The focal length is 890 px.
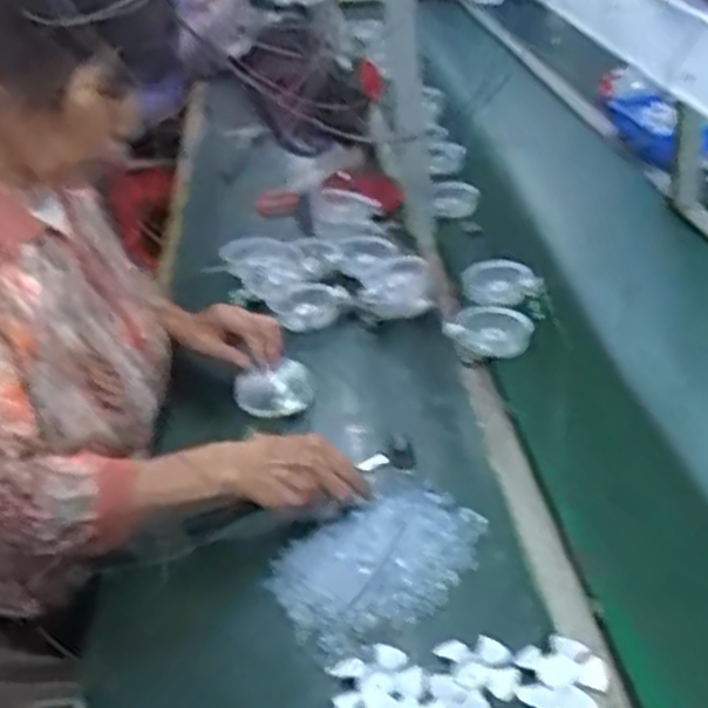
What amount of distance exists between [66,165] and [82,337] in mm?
183

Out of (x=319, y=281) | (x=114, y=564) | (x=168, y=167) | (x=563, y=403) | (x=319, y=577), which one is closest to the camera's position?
(x=319, y=577)

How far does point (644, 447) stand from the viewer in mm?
1006

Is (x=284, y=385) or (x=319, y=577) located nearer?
(x=319, y=577)

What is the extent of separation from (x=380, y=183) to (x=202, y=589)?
3.384 feet

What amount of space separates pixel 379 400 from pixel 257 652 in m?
0.417

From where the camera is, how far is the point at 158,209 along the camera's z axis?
1.639m

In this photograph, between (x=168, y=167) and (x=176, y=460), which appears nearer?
(x=176, y=460)

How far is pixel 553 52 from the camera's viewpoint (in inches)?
102.81

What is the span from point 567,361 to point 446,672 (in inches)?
22.86

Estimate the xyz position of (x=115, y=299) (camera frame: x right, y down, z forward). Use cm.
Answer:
(-28.0, -6.2, 110.7)

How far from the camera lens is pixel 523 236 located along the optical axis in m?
1.515

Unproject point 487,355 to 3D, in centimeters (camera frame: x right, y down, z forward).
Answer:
(18.4, 0.3, 122.0)

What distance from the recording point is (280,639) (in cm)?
80.3

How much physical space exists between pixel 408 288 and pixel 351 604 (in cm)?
64.8

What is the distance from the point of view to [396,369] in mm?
1188

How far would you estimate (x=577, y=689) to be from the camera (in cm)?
70.1

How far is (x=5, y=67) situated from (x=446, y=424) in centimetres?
58.8

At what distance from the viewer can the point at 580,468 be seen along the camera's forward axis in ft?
3.263

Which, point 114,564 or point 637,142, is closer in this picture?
point 114,564

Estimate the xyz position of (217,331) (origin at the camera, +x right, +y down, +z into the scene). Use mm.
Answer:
(-174, -27, 1188)

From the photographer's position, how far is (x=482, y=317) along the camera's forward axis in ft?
4.051

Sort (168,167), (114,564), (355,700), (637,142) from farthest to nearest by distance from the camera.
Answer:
(637,142) → (168,167) → (114,564) → (355,700)
